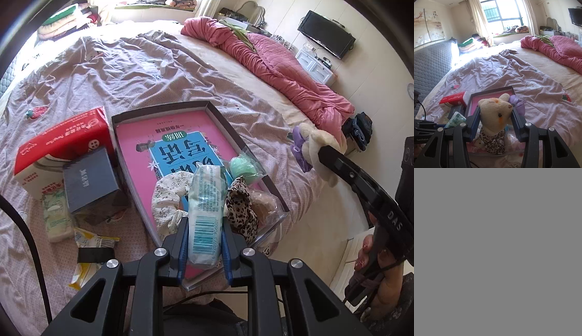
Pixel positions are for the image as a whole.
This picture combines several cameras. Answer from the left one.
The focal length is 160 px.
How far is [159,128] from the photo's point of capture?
0.288 m

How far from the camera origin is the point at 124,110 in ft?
0.952

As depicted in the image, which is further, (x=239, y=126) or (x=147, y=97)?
(x=239, y=126)

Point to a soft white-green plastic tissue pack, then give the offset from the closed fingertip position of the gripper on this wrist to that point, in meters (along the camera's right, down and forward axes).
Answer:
(205,206), offset (0.000, -0.017, -0.024)

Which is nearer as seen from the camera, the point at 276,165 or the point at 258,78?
the point at 276,165

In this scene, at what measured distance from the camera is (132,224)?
209 millimetres

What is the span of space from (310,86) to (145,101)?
889mm

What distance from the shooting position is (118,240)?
180mm

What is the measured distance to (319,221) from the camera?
1005 millimetres

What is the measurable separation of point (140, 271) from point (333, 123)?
0.881 meters

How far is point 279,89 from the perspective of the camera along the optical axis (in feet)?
2.069

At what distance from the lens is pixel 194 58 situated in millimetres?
489

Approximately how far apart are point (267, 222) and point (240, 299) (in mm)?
713

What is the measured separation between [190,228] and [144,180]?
160 mm

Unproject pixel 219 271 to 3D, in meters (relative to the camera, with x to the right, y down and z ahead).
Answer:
(0.018, 0.119, 0.186)

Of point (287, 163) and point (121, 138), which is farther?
point (287, 163)

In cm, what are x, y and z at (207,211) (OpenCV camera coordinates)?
(0.1, 2.1, 10.5)

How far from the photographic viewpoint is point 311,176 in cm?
37.1
